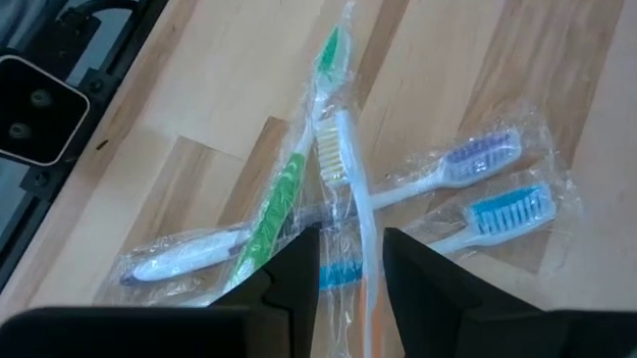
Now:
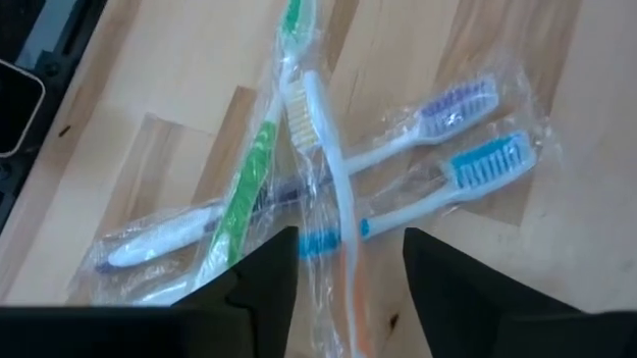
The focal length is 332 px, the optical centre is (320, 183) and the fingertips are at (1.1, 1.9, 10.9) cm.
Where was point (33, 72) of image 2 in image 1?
[79, 89]
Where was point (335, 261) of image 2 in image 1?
[356, 293]
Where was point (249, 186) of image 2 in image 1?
[275, 215]
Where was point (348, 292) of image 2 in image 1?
[366, 326]
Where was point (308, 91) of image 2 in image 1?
[339, 130]
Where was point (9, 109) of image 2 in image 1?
[56, 123]
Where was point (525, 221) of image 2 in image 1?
[542, 270]
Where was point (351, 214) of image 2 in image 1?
[373, 248]
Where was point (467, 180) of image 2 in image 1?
[487, 226]
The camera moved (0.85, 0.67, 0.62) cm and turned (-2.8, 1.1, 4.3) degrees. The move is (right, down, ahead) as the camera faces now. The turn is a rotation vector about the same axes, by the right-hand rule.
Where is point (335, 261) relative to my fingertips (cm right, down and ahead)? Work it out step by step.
In image 1: (356, 293)
Lens distortion: small
With the camera's turn undone = (356, 293) rotated by (2.8, -1.1, -4.3) degrees = (356, 272)
Disparity in x = 356 - 335 = 21 px
Pixels from centre = 356 - 320 = 36 px
Depth = (focal length * move right - pixels from centre * move ahead) / disparity = (332 * 0.85 - 36 * 0.62) / 21 = (282.2 - 22.32) / 21 = 259.88 / 21 = 12.4 cm
Right of the camera = (x - centre x) * depth / focal length = (335 - 320) * 12.4 / 332 = 0.6 cm
Down from the camera = (y - centre y) * depth / focal length = (261 - 183) * 12.4 / 332 = 2.9 cm
Offset = (right, down, depth) - fingertips = (0.6, 2.9, 12.4) - (1.1, 1.9, 10.9) = (-0.5, 1.0, 1.5) cm
If I closed now, would that point be between the fingertips? maybe
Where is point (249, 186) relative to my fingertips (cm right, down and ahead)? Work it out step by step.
In image 1: (275, 215)
Lens distortion: small
With the camera's turn undone = (275, 215) rotated by (2.8, -1.1, -4.3) degrees = (271, 202)
Disparity in x = 271 - 249 = 22 px
Pixels from centre = 271 - 320 = -49 px
Depth = (focal length * move right - pixels from centre * move ahead) / disparity = (332 * 0.85 - (-49) * 0.62) / 22 = (282.2 - (-30.38)) / 22 = 312.58 / 22 = 14.2 cm
Right of the camera = (x - centre x) * depth / focal length = (249 - 320) * 14.2 / 332 = -3.0 cm
Down from the camera = (y - centre y) * depth / focal length = (186 - 183) * 14.2 / 332 = 0.1 cm
Offset = (right, down, depth) - fingertips = (-3.0, 0.1, 14.2) - (1.1, 1.9, 10.9) = (-4.1, -1.8, 3.3) cm
If I closed now, would that point be between the fingertips? no
